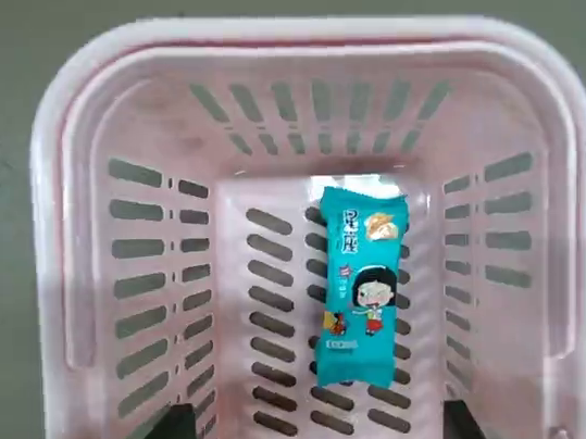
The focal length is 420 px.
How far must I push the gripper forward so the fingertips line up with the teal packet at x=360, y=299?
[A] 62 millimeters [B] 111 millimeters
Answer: B
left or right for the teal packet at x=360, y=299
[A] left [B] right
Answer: B
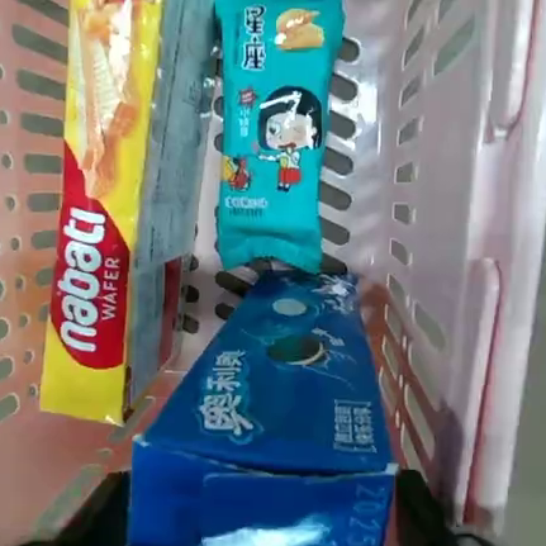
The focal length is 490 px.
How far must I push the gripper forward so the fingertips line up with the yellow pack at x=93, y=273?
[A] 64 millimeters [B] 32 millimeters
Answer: B
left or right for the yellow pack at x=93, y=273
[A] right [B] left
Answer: B
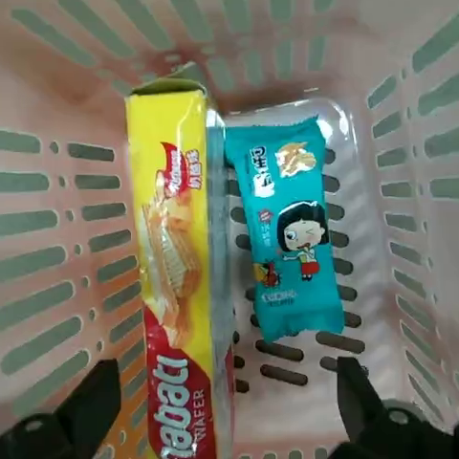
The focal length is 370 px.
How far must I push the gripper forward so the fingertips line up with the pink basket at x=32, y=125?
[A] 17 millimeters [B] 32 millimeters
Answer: A
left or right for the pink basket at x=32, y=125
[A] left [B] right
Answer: A
